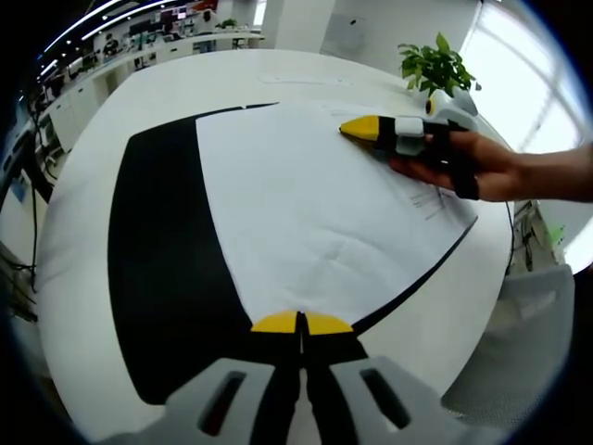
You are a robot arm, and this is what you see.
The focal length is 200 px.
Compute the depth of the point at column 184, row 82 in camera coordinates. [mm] around 314 millimeters
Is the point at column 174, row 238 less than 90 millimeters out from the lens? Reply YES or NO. NO
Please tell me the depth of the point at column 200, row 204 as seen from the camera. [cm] around 15.3 centimeters
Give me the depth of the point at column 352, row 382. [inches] around 1.9 inches
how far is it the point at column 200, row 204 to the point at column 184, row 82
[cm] around 40.2 centimeters
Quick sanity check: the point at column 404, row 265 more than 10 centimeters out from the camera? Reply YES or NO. YES
